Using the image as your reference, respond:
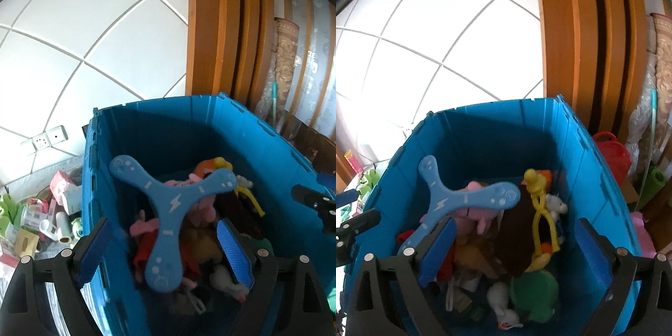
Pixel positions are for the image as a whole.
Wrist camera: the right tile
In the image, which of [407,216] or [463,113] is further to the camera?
[463,113]

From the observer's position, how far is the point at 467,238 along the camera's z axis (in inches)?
11.67

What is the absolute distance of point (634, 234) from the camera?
4.53 inches

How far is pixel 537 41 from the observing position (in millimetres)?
506

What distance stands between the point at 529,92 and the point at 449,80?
1.249ft

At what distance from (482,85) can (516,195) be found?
0.58m

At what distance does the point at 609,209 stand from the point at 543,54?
1.969 feet

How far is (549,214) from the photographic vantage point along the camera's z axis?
307 millimetres

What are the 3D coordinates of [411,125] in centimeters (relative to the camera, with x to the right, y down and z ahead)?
(-51.3, -24.1, 75.1)

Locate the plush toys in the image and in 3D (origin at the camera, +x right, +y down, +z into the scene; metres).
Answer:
(475, 212), at (-0.054, 0.083, 0.286)

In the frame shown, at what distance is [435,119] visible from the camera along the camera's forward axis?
1.458ft

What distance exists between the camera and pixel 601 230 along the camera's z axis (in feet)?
0.56

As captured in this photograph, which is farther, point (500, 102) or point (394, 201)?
point (500, 102)

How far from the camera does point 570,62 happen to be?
483 mm

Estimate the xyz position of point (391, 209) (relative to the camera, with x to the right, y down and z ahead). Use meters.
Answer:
(-0.223, 0.077, 0.248)

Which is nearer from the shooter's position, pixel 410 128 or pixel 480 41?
pixel 480 41

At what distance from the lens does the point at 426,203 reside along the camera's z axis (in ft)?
1.18

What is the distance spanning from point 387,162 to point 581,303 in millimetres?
1163
